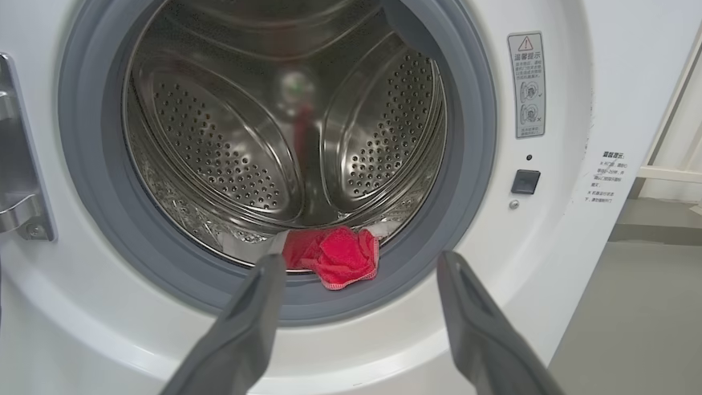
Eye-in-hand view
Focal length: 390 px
Where along the depth axis is the washing machine near (x=87, y=338), counting from the camera? [cm] Roughly is fine. Use a full sentence.
Answer: The washing machine near (x=87, y=338) lies at roughly 34 centimeters from the camera.
Compute the depth of the spot at pixel (x=375, y=260) in camera coordinates. [cm] Roughly is fine. Use a full sentence.
Answer: The z-distance from the camera to the spot at pixel (x=375, y=260) is 41 centimeters.
How far does the camera sit from the spot at pixel (x=14, y=277)? [cm] Roughly is fine. Use a full sentence.
Answer: The spot at pixel (x=14, y=277) appears at a camera distance of 31 centimeters.
I'm wondering how far the washing machine near (x=87, y=338) is from the spot at pixel (x=119, y=303). [cm] Roughly is fine. Use a full sentence.
Answer: Going straight from the spot at pixel (x=119, y=303) to the washing machine near (x=87, y=338) covers 4 centimeters.
Now determine: the spot at pixel (x=642, y=368) or the spot at pixel (x=632, y=71), which is farther from the camera? Use a full sentence.
Answer: In terms of distance to the camera, between the spot at pixel (x=642, y=368) and the spot at pixel (x=632, y=71) the larger belongs to the spot at pixel (x=642, y=368).
From where the camera stands, is the spot at pixel (x=545, y=113) or the spot at pixel (x=405, y=110) closer? Use a full sentence.
Answer: Depth-wise, of the spot at pixel (x=545, y=113) and the spot at pixel (x=405, y=110), the nearer is the spot at pixel (x=545, y=113).
